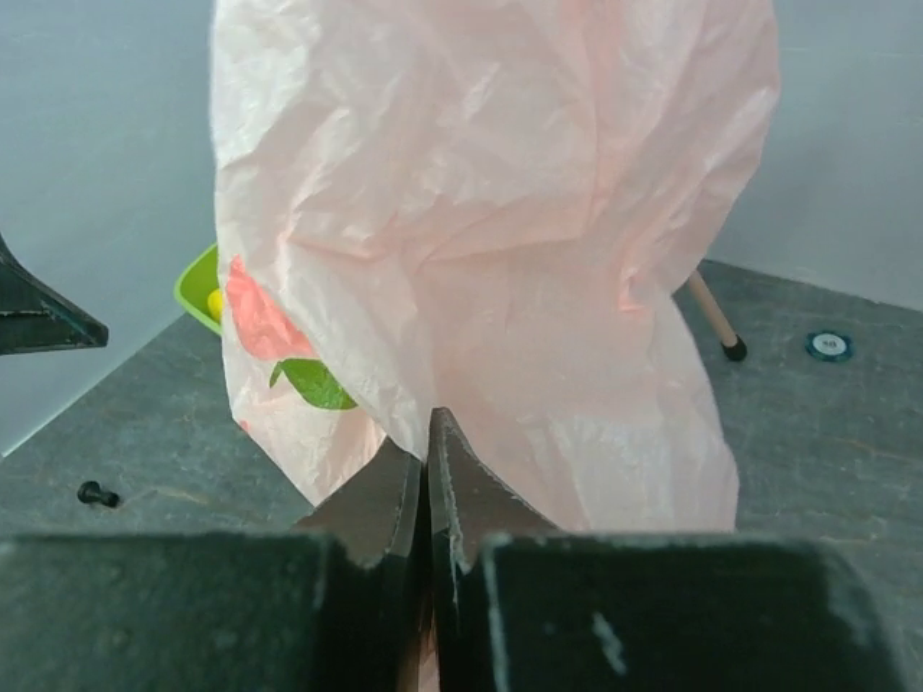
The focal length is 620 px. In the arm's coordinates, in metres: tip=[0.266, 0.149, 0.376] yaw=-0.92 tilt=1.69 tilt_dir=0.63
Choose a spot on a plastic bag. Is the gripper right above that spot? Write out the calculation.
Plastic bag: at (488, 154)
Going straight down, the gripper lands at: (427, 419)
Gap right in the image ~ 0.024 m
Gap up in the image ~ 0.045 m
Image right, in the arm's axes = (cos(yaw), sin(yaw)) = (cos(-0.92), sin(-0.92)) = (0.606, -0.796)
Image up, in the arm's axes = (-sin(yaw), cos(yaw)) = (0.796, 0.606)
Move = gap right * image right + gap up * image up = 0.024 * (0.606, -0.796) + 0.045 * (0.796, 0.606) = (0.050, 0.008) m
Target = tip + move = (0.266, 0.149) + (0.050, 0.008) = (0.316, 0.157) m
Length of the move = sqrt(0.050**2 + 0.008**2) = 0.051 m
Lined up (within 0.02 m)? 0.051 >= 0.02, so no
